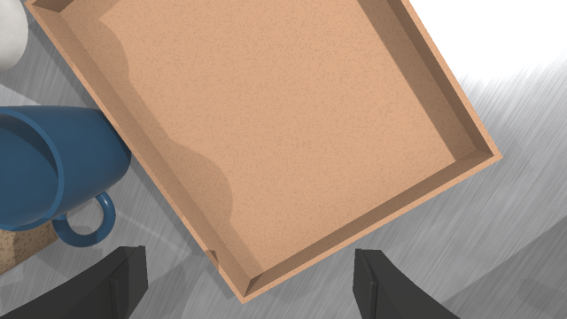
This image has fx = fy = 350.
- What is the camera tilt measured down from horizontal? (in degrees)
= 77
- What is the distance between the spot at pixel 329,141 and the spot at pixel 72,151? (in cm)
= 19.5
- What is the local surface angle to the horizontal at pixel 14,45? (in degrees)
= 90
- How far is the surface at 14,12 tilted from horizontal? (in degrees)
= 90
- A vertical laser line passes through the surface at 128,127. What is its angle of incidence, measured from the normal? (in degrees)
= 90
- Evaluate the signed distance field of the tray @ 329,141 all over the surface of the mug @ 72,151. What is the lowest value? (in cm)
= 0.9
